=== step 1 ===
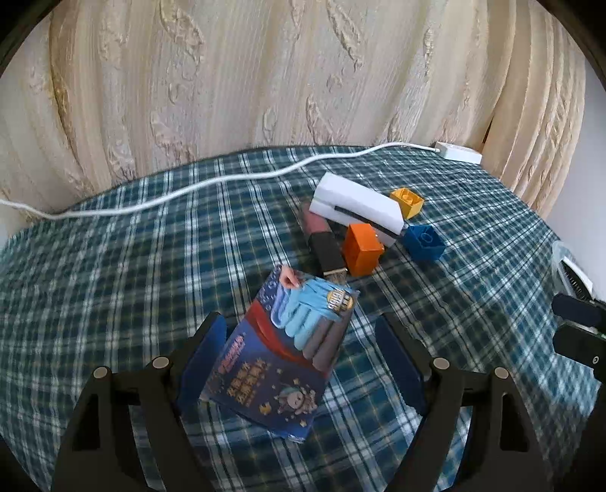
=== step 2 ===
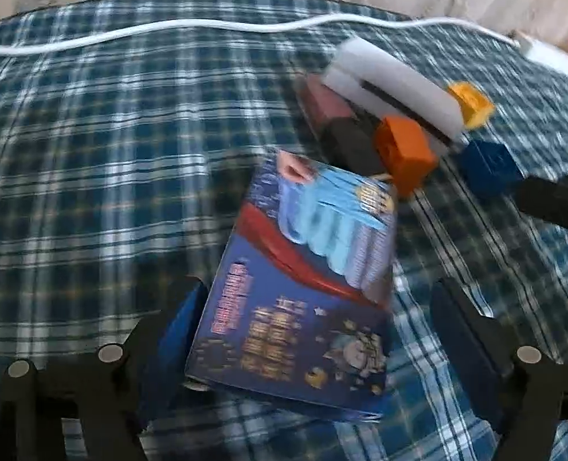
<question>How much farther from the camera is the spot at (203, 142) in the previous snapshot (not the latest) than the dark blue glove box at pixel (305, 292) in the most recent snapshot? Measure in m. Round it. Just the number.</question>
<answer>0.20</answer>
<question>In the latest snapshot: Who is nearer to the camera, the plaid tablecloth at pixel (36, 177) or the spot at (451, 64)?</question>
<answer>plaid tablecloth at pixel (36, 177)</answer>
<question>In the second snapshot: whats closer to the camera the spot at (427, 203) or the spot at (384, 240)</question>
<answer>spot at (384, 240)</answer>
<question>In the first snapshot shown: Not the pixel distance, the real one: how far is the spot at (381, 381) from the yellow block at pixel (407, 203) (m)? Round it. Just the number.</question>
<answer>0.20</answer>
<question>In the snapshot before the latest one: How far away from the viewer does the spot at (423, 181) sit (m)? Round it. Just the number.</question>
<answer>0.33</answer>
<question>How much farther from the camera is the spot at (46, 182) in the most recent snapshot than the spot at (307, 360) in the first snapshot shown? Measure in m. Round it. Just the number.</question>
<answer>0.04</answer>
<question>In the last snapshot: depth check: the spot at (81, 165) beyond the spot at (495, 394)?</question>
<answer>yes</answer>
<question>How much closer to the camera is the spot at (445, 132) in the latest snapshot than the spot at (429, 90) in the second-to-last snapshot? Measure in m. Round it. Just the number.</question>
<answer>0.15</answer>
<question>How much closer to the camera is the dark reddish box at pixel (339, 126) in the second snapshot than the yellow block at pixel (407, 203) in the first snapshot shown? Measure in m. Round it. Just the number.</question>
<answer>0.07</answer>
